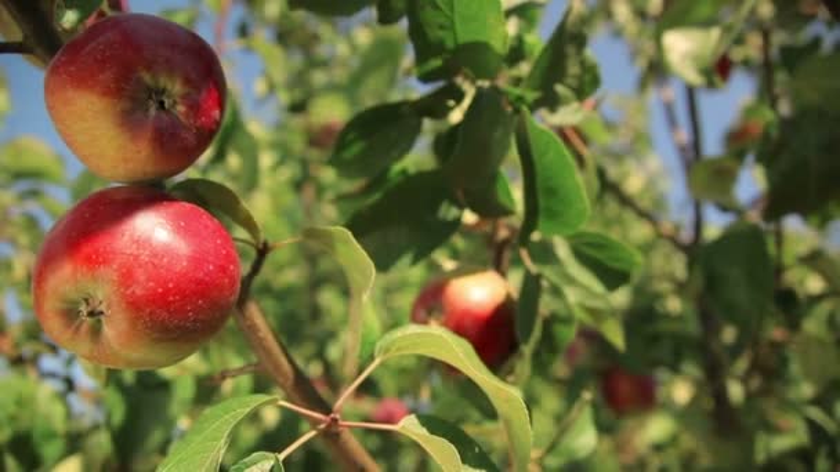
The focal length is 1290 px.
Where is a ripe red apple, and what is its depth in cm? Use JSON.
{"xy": [134, 279], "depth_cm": 44.7}
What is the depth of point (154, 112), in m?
0.458
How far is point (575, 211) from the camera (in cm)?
56.3
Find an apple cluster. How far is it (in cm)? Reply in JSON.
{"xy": [134, 227], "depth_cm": 45.1}
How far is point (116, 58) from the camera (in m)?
0.456
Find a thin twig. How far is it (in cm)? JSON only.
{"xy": [644, 214], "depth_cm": 81.0}
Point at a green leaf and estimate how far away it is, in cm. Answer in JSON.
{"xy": [354, 279], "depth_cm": 50.2}
